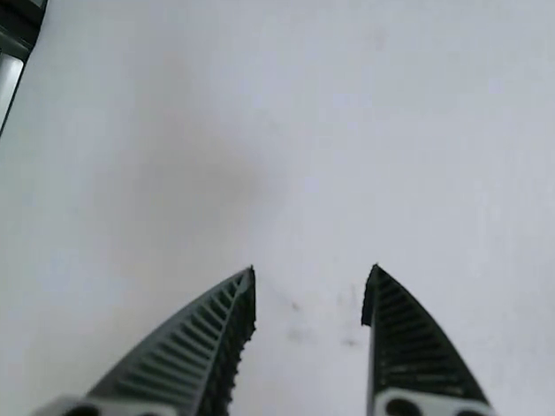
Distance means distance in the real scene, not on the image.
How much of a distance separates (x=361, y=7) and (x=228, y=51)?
0.302ft

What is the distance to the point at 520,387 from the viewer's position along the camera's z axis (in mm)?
202

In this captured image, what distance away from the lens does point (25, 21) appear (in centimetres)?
31.8

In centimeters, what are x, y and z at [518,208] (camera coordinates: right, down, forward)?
(12.9, 0.0, 21.4)

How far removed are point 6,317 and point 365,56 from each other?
312 millimetres

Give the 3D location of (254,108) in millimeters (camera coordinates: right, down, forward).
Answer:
(-15, -67, 265)

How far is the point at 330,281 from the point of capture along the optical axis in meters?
0.236

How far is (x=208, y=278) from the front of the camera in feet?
0.842

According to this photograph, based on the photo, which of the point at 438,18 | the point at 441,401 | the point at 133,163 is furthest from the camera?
the point at 133,163

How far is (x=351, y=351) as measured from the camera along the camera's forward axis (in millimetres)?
227

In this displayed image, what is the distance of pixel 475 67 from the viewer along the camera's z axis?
0.231 m

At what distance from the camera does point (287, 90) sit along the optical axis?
261 mm

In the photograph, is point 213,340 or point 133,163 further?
point 133,163

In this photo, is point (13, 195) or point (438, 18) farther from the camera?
point (13, 195)

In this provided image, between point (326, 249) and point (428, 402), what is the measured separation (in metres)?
0.163

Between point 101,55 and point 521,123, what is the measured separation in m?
0.292

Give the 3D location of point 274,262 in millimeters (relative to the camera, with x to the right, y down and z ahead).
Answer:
(-2, 34, 246)

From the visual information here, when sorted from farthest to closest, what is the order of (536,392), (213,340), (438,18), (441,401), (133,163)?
(133,163) → (438,18) → (536,392) → (213,340) → (441,401)

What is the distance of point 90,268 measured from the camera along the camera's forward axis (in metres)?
0.281

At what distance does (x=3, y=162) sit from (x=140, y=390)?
31.3 centimetres

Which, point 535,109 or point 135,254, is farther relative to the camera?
point 135,254

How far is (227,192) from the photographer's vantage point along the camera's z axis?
262 mm
